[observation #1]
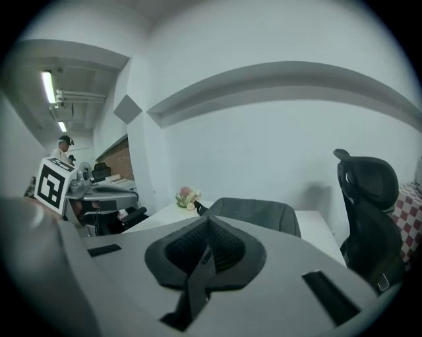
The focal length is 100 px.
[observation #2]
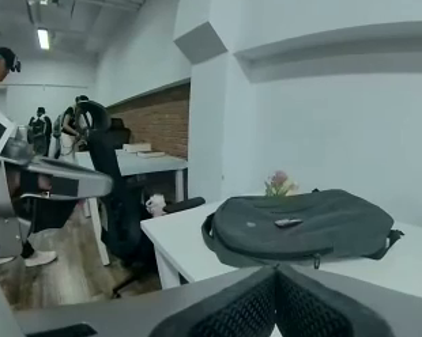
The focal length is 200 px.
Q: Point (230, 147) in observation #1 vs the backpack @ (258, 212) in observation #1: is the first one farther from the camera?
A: Yes
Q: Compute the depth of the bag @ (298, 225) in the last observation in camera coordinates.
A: The bag @ (298, 225) in the last observation sits about 0.477 m away.
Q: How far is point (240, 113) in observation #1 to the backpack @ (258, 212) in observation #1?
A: It's about 0.572 m.
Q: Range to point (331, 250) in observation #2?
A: Around 0.339 m.
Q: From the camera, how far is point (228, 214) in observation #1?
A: 0.336 m, roughly.
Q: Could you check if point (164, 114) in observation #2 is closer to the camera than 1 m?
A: No
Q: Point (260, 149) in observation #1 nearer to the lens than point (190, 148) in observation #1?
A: Yes
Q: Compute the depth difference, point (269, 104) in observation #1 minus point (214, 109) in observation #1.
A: Roughly -0.152 m.
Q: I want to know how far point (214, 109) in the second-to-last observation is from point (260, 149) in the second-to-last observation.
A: Somewhere around 0.409 m.
